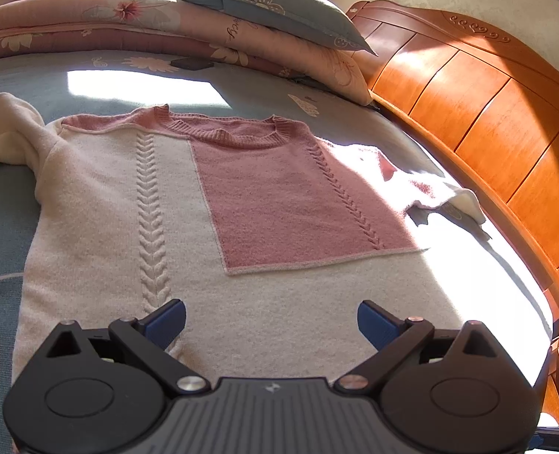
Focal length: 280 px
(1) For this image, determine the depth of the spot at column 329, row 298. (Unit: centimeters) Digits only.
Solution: 21.6
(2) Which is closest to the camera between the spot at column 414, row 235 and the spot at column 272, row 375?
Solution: spot at column 272, row 375
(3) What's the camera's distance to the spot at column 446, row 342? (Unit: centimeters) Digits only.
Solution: 8.1
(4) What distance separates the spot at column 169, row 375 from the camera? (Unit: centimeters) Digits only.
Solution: 6.2
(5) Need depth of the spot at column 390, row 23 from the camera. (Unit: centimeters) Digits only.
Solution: 103.6
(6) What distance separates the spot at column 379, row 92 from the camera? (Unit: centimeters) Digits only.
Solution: 106.1
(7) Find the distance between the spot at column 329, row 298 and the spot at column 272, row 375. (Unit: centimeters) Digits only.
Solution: 8.6
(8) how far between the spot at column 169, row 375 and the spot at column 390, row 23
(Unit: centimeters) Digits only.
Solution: 157.9
